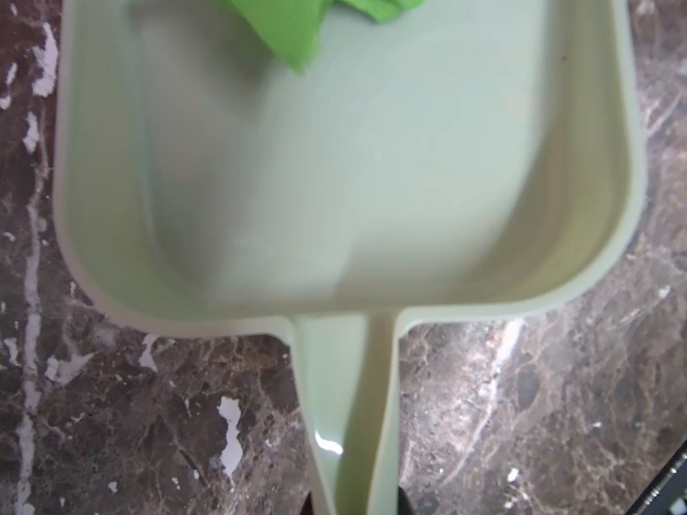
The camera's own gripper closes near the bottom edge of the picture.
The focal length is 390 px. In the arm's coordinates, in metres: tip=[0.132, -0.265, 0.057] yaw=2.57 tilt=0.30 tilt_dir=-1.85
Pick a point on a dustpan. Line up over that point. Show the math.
Dustpan: pixel (353, 188)
Spot straight below the gripper: (365, 407)
Gap right in the picture ≈ -0.002 m
Gap up in the picture ≈ 0.072 m
Picture right, in the arm's axes = (cos(yaw), sin(yaw)) = (cos(2.57), sin(2.57)) = (-0.841, 0.541)
Picture up, in the arm's axes = (-sin(yaw), cos(yaw)) = (-0.541, -0.841)
Move = gap right × picture right + gap up × picture up = -0.002 × (-0.841, 0.541) + 0.072 × (-0.541, -0.841) = (-0.037, -0.062) m
New position = tip + move = (0.132, -0.265) + (-0.037, -0.062) = (0.095, -0.327) m
Distance to move = √((-0.037)² + (-0.062)²) = 0.072 m
Already lined up (within 0.02 m)? 0.072 ≥ 0.02, so no
